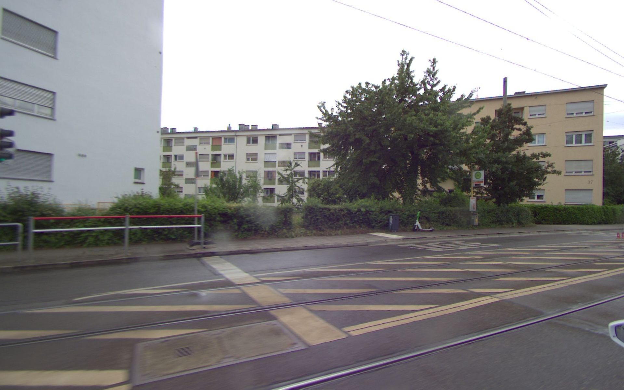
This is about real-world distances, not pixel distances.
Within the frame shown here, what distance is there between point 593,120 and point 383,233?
30286 mm

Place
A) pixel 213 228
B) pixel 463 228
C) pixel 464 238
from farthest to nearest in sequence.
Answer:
pixel 463 228
pixel 464 238
pixel 213 228

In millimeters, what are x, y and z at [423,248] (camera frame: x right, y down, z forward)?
(3724, 1663, 10891)

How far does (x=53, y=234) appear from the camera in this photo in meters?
9.99

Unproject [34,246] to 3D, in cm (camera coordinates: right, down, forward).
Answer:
(-787, 132, 900)

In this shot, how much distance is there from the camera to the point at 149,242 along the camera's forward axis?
10121 millimetres

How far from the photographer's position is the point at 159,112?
66.2 feet

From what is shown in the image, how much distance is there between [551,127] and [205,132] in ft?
159

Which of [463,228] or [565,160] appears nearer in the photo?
[463,228]

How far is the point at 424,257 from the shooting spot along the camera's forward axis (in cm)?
867

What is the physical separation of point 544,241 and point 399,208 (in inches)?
261

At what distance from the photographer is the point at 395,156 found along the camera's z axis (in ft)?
64.5

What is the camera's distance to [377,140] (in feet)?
71.0

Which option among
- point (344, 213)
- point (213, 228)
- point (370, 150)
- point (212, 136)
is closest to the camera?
point (213, 228)

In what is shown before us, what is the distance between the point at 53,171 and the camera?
14.9 meters

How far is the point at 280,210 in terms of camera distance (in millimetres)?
14023

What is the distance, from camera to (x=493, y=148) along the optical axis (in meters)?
23.9

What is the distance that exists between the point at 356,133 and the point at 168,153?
49119mm

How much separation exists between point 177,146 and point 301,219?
48.5 metres

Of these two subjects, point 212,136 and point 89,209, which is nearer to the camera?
point 89,209

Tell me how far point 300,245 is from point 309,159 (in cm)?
3991

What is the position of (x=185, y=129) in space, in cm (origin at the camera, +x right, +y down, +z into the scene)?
(-2252, -1145, 5591)

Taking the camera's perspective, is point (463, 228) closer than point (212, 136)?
Yes
